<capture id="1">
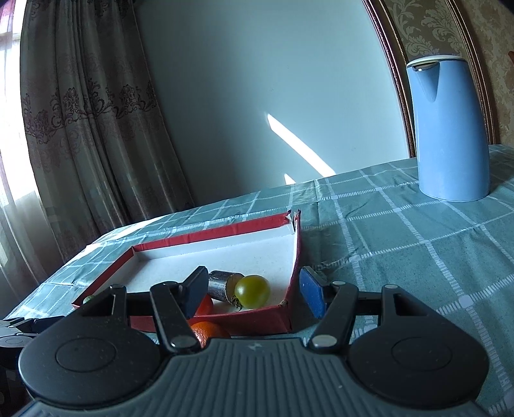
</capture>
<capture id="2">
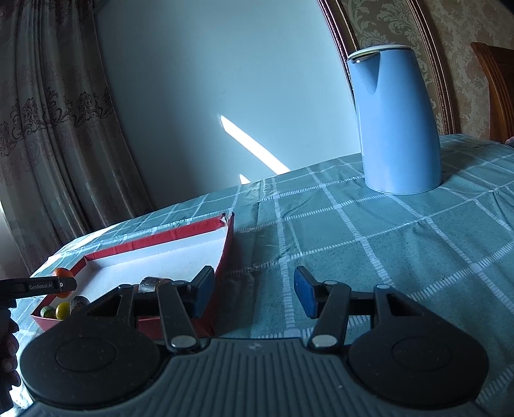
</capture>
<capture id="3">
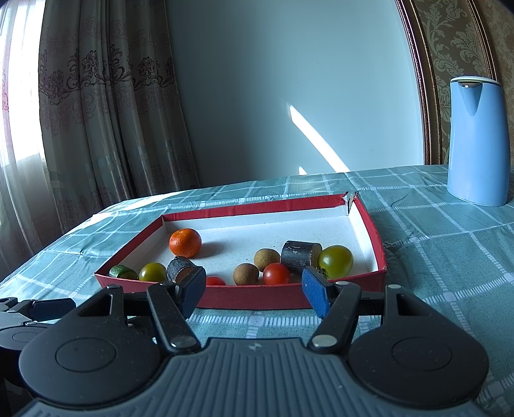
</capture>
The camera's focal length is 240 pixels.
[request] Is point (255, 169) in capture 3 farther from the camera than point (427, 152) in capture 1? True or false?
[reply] True
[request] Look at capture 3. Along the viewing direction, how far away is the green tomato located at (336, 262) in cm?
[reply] 21.0 cm
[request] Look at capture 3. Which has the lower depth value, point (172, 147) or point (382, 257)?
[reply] Point (382, 257)
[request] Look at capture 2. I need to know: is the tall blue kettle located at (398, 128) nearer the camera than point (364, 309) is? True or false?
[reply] False
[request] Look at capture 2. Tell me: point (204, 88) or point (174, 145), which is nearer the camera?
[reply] Point (204, 88)
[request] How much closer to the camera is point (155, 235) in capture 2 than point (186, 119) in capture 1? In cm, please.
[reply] 87.7 cm
